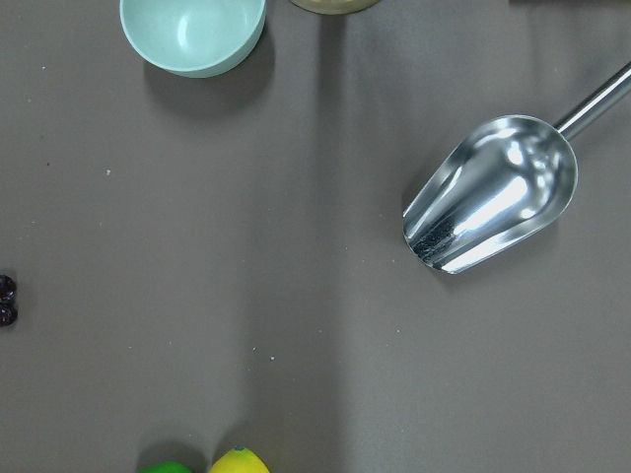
[INFO] the surface at <473, 21> ↔ the surface at <309, 284> distance: 289 millimetres
[INFO] the surface at <35, 375> ↔ the surface at <348, 292> distance: 324 millimetres
[INFO] the surface at <591, 189> ↔ the surface at <379, 70> distance: 218 millimetres
[INFO] the surface at <473, 21> camera depth: 424 millimetres
[INFO] the surface at <35, 375> camera depth: 453 millimetres
